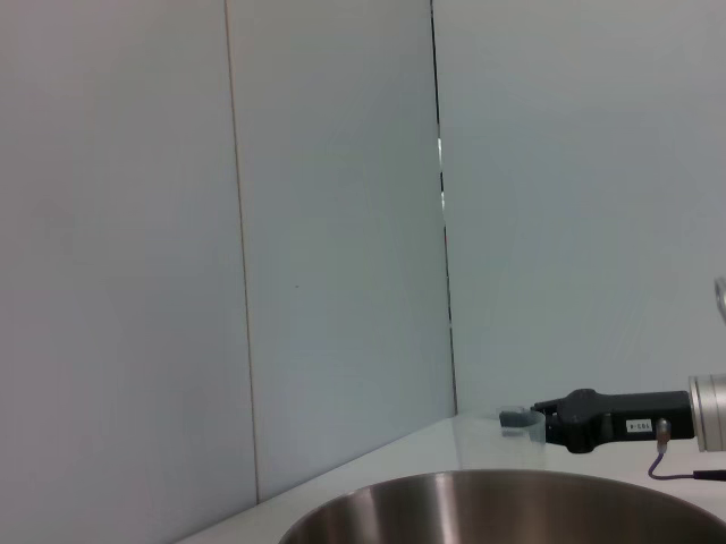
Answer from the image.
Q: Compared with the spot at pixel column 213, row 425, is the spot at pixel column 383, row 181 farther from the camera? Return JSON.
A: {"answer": true}
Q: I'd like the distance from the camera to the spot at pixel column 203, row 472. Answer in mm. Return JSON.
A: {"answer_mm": 623}
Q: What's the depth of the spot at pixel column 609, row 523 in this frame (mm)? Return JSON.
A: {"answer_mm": 387}
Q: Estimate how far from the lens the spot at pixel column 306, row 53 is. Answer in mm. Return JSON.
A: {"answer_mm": 777}
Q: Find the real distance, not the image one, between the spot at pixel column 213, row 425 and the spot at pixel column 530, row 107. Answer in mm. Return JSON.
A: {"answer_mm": 579}
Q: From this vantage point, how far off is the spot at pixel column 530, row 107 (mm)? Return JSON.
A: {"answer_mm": 913}
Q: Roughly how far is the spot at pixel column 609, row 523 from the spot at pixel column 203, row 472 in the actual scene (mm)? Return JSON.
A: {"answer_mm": 366}
